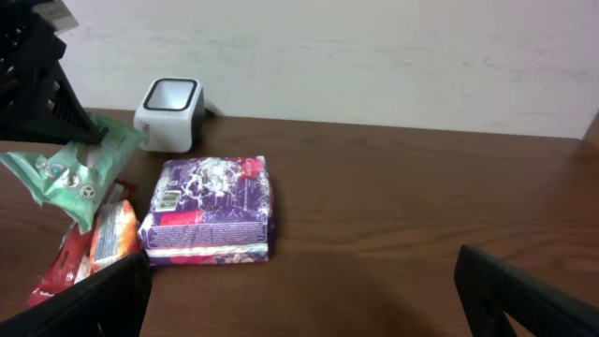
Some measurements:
With axes x right, y down, z forward, give the vector in millimetres that goes from the camera to the purple snack pack.
=> (-79, 51, 269)
What are the camera-frame x, y, z coordinates of the white barcode scanner, in millimetres? The axes are x right, y down, z forward.
=> (-191, -80, 455)
